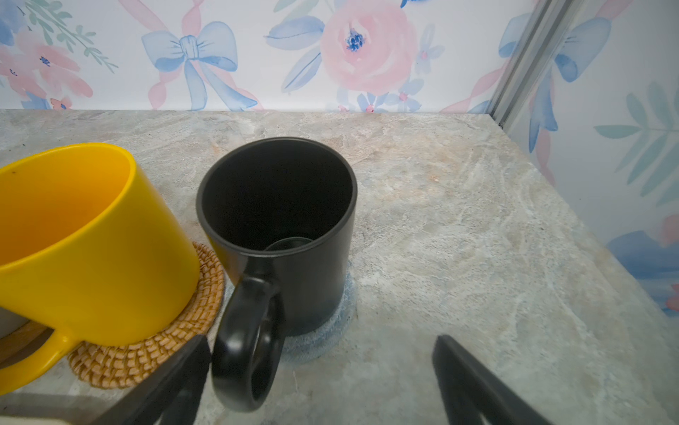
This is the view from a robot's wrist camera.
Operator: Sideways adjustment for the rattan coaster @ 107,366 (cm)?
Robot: 13.8 to the left
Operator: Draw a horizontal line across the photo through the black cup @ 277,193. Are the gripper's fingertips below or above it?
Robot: below
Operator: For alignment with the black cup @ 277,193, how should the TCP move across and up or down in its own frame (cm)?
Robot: 3.0 to the left and 2.1 up
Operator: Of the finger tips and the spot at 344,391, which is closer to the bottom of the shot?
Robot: the spot at 344,391
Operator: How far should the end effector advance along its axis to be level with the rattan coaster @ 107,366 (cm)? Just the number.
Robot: 3.6
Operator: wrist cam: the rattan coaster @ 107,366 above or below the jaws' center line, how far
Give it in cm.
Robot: 6.7 down
